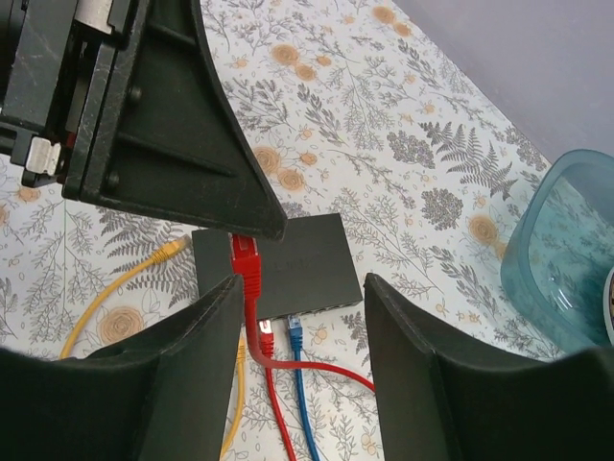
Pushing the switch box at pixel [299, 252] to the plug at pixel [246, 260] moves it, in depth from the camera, closer
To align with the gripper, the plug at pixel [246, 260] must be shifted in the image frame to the right.
